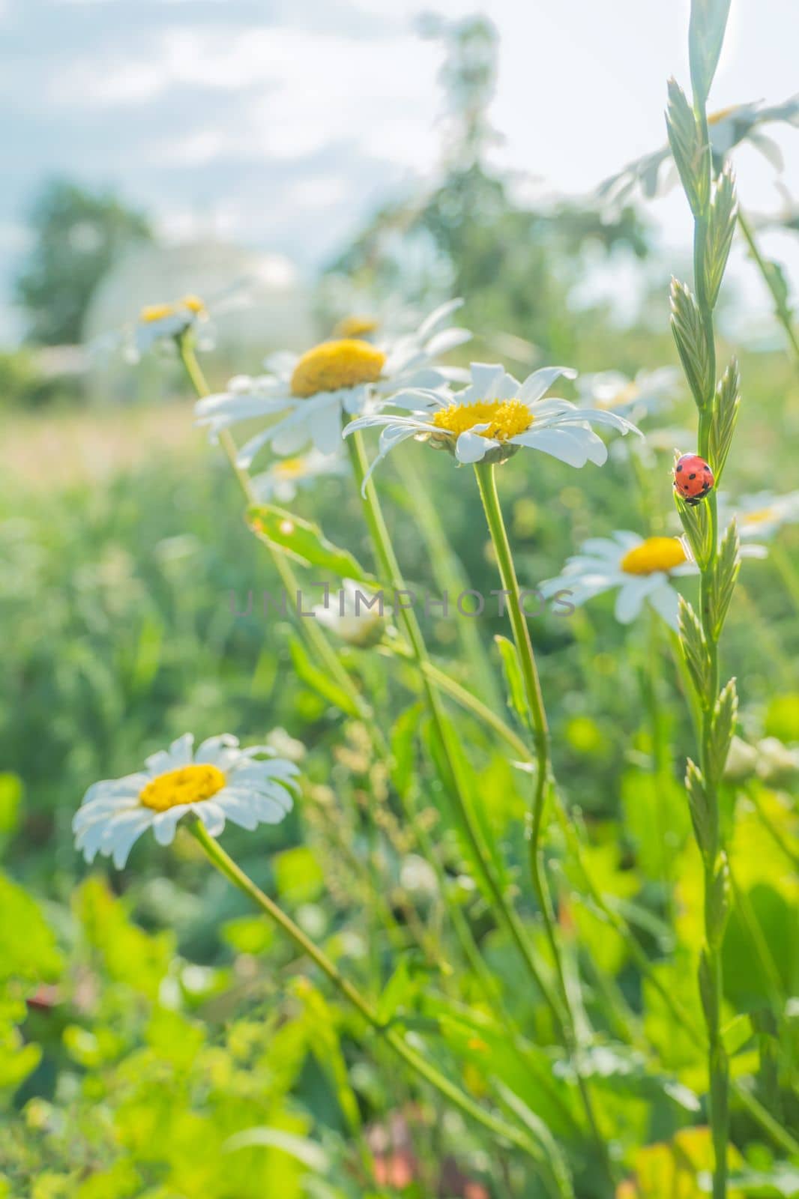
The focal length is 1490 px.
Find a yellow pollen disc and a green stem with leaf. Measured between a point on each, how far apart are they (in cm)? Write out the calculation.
Yellow pollen disc: at (487, 415), depth ≈ 24.3 cm
Green stem with leaf: at (541, 773), depth ≈ 24.8 cm
Offset in the image plane ≈ 6.0 cm
Depth offset = 24.8 − 24.3 = 0.5 cm
Total distance = √(offset in the image plane² + depth offset²) = √(6.0² + 0.5²) = 6.0 cm
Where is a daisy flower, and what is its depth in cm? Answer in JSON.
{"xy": [498, 420], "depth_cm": 23.9}
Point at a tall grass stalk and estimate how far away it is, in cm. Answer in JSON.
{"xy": [701, 529], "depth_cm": 20.6}
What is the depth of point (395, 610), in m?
0.29
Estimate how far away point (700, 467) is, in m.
0.20
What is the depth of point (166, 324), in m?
0.35
